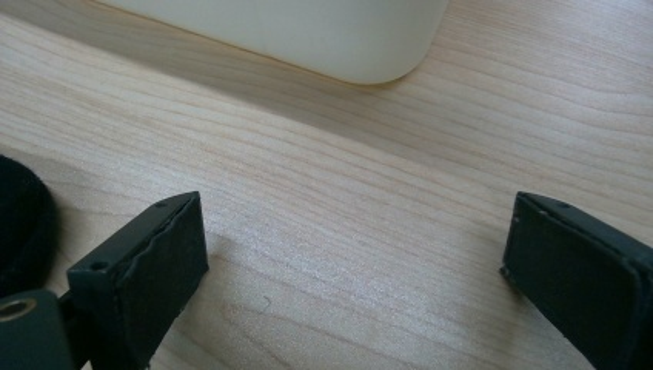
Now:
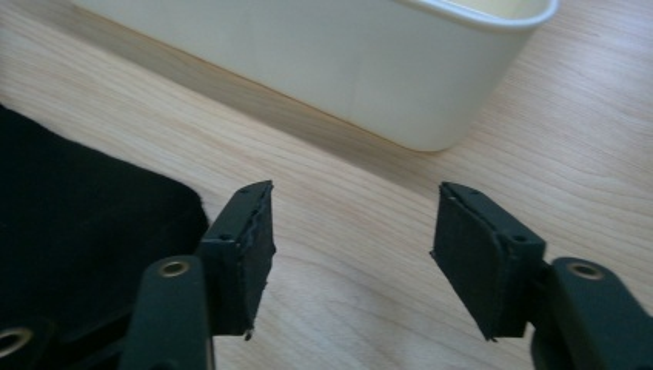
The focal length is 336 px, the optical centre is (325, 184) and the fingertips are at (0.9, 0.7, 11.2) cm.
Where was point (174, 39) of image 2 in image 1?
out of view
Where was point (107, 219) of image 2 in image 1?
out of view
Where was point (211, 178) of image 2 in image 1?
[79, 150]
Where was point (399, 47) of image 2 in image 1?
out of view
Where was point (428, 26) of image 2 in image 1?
out of view
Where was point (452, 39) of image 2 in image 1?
out of view
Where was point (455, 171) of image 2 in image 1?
[416, 108]
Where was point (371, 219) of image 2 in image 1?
[295, 185]
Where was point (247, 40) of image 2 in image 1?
out of view
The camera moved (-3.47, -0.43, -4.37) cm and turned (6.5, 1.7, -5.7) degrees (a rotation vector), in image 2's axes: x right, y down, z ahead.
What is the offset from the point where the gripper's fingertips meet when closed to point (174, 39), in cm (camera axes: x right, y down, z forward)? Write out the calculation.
Same point in image 1: out of view, so can't triangulate
Depth by eye ≈ 20.0 cm
Right of the camera = (x - centre x) * depth / focal length = (174 - 325) * 20.0 / 336 = -9.0 cm
Down from the camera = (y - centre y) * depth / focal length = (39 - 184) * 20.0 / 336 = -8.6 cm
Offset = (right, down, depth) - fingertips = (-9.0, -8.6, 20.0) - (0.9, 0.7, 11.2) = (-9.9, -9.3, 8.8) cm
Would closing now pinch that exact spot? no
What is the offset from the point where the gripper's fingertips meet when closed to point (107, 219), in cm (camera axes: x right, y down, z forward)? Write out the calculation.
Same point in image 1: out of view, so can't triangulate
Depth by eye ≈ 14.2 cm
Right of the camera = (x - centre x) * depth / focal length = (107 - 325) * 14.2 / 336 = -9.2 cm
Down from the camera = (y - centre y) * depth / focal length = (219 - 184) * 14.2 / 336 = 1.5 cm
Offset = (right, down, depth) - fingertips = (-9.2, 1.5, 14.2) - (0.9, 0.7, 11.2) = (-10.1, 0.8, 3.0) cm
Would closing now pinch that exact spot? no
